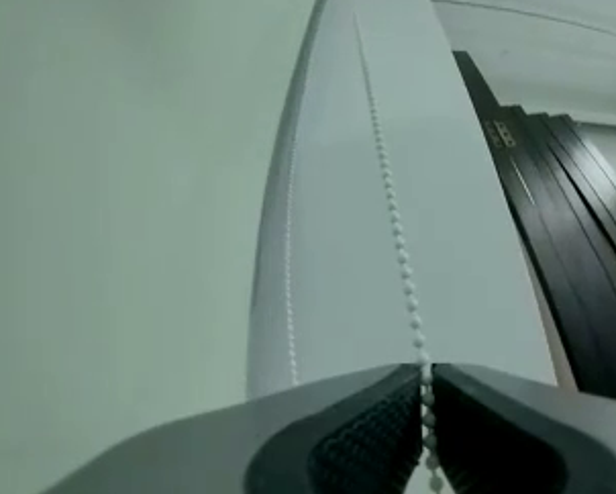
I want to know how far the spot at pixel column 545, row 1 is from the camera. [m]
Around 1.019 m.

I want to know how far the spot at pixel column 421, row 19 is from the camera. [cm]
Close to 45.3 cm.

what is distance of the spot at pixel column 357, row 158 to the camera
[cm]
Depth: 32.3 cm.

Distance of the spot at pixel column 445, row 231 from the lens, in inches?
I'd estimate 10.5 in.

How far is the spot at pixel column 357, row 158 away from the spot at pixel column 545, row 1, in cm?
They're about 186.1 cm apart.

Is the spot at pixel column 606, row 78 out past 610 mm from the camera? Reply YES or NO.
YES.

